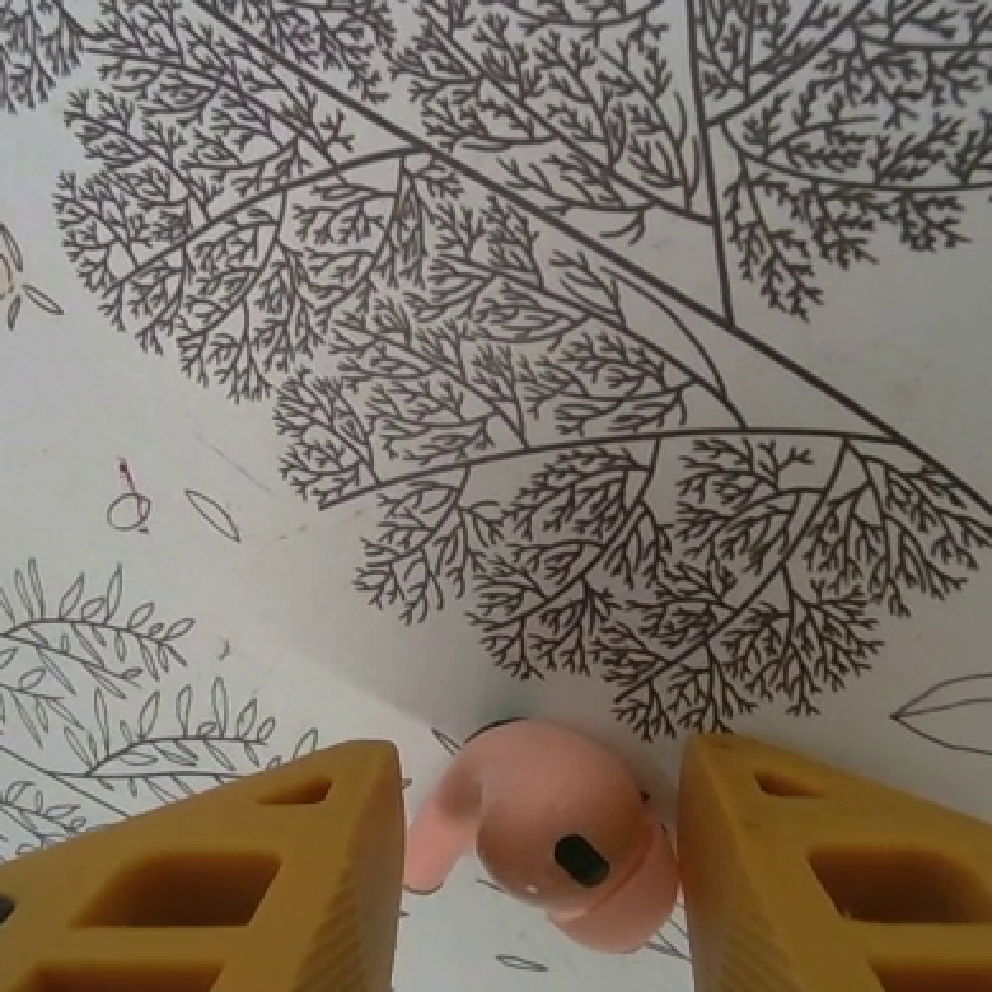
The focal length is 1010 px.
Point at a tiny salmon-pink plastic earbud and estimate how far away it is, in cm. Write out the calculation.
Location: (560, 825)
Edges: (530, 902), (583, 737)
Size in the image = √((583 − 530)² + (902 − 737)²) = 173 px
Actual size ≈ 1.6 cm
Distance from the camera = focal length × actual size / size in the image = 1010 × 1.6 / 173 = 9.3 cm
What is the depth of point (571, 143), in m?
0.08
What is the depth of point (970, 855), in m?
0.07
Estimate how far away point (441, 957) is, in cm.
11.6
